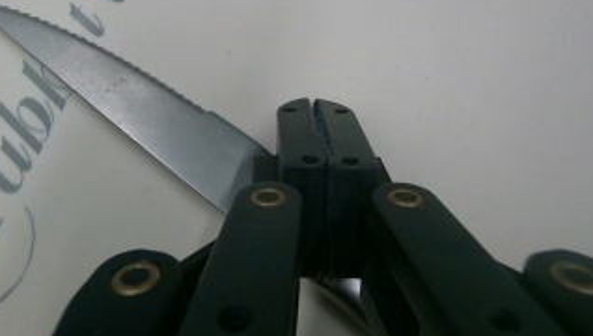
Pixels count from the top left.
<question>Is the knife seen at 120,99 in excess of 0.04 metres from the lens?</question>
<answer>Yes.</answer>
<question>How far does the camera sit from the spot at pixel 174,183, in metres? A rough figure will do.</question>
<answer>Approximately 0.11 metres.</answer>
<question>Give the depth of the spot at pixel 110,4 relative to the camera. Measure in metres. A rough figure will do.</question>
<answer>Approximately 0.12 metres.</answer>
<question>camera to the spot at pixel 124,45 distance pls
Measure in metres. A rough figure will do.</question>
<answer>Approximately 0.12 metres.</answer>
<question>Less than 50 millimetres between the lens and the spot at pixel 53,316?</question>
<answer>No.</answer>
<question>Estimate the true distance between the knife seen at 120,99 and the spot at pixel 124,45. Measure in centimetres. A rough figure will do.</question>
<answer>Approximately 2 centimetres.</answer>
